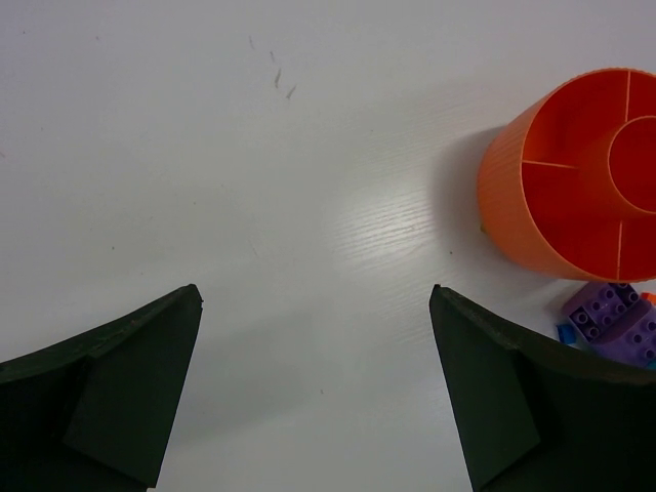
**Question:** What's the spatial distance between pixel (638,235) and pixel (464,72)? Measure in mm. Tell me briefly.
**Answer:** Somewhere around 198 mm.

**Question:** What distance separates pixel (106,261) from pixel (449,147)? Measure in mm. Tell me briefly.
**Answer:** I get 312 mm.

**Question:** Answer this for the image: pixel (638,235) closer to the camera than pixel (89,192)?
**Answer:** Yes.

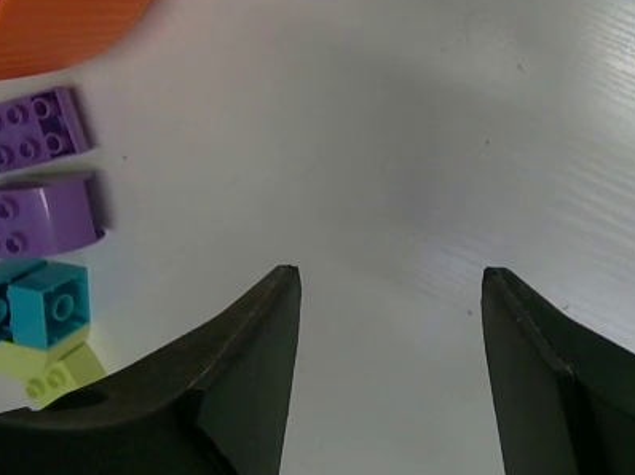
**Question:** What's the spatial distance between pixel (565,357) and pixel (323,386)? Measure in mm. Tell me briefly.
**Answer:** Somewhere around 235 mm.

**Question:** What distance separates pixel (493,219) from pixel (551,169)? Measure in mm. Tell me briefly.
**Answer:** I get 31 mm.

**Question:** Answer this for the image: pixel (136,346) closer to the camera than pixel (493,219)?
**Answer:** No.

